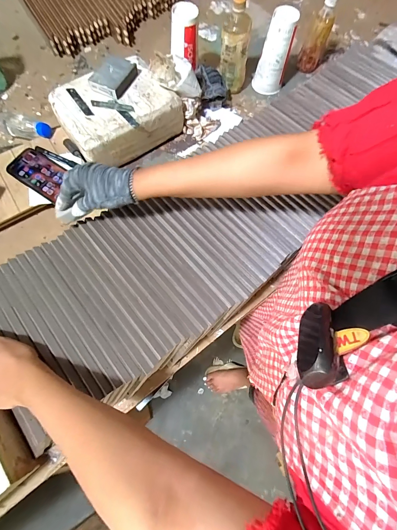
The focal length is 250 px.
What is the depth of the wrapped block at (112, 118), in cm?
62.6
